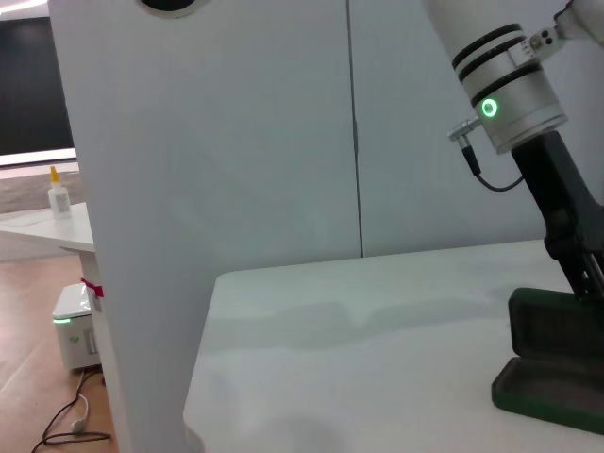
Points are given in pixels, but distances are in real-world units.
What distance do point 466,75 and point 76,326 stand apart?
185.8 cm

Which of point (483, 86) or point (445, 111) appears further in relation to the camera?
point (445, 111)

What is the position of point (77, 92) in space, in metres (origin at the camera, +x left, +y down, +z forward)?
(0.287, -0.170, 0.718)

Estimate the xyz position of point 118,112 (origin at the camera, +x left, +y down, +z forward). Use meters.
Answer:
(0.241, -0.147, 0.731)

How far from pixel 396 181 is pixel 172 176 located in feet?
1.018

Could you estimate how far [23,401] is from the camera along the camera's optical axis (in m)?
1.851

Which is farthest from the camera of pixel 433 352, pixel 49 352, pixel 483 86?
pixel 49 352

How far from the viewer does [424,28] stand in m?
0.755

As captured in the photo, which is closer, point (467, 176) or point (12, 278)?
point (467, 176)

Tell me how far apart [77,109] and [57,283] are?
243.3 centimetres

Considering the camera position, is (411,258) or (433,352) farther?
(411,258)

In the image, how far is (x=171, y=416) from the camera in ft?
2.806

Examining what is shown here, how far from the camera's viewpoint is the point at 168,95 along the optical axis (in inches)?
28.85

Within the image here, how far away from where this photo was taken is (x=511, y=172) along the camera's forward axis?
83.5cm

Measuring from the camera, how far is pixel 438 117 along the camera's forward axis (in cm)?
79.3

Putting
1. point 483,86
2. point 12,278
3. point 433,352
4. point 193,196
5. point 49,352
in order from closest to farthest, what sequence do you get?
point 483,86
point 433,352
point 193,196
point 49,352
point 12,278

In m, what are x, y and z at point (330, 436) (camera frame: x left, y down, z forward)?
(-0.017, 0.155, 0.427)

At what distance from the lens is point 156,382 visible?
2.751 feet

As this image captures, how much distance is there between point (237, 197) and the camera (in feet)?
2.564

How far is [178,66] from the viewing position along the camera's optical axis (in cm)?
72.5

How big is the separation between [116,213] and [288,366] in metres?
0.366

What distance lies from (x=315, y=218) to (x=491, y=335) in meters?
0.316

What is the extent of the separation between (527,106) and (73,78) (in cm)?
55.0
